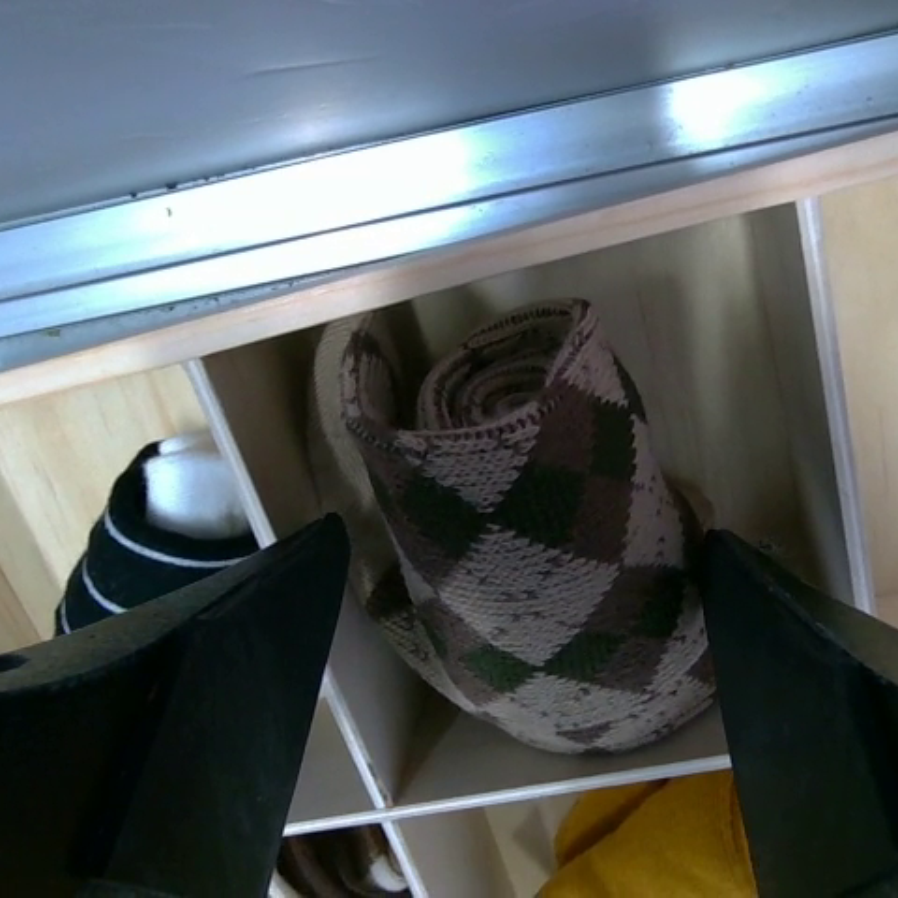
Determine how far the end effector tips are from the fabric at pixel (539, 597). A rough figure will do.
1 in.

